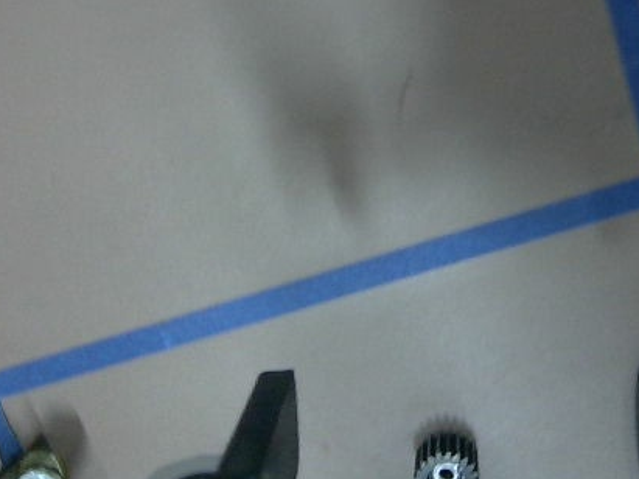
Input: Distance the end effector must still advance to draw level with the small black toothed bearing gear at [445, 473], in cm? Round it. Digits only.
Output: 9
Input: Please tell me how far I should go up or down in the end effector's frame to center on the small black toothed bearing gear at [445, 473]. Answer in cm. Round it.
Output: 7 down
